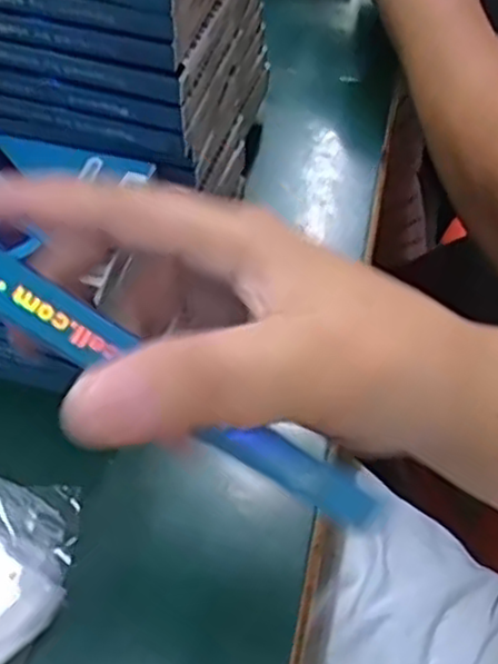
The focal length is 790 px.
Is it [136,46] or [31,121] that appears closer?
[136,46]

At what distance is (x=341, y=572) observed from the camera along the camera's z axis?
46.5cm

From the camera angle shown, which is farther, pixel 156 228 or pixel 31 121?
pixel 31 121

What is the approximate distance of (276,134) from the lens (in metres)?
0.627

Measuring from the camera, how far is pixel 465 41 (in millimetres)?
444

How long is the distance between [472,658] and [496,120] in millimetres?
299

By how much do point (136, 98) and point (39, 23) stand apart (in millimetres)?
46

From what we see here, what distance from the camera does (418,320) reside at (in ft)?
0.675

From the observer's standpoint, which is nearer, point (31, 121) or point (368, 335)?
point (368, 335)

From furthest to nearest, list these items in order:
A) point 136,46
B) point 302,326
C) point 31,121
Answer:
point 31,121, point 136,46, point 302,326

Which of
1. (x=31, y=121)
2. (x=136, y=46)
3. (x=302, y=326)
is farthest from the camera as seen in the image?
(x=31, y=121)

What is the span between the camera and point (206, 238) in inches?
8.28

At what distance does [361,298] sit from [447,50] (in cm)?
29.5

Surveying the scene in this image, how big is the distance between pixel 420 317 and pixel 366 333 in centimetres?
2.0

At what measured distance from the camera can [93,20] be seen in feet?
0.971

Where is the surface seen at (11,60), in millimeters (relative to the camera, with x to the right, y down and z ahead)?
(-98, -112, 323)

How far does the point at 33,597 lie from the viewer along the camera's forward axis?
0.319 meters

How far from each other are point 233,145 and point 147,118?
8.8 centimetres

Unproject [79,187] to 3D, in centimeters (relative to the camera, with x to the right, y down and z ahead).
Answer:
(-4.5, -3.9, 21.0)

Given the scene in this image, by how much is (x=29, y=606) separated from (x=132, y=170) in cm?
18.5

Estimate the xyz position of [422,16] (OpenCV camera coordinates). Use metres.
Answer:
(0.102, -0.185, 0.451)

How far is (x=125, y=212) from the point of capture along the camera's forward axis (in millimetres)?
210

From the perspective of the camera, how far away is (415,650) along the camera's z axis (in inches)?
17.18
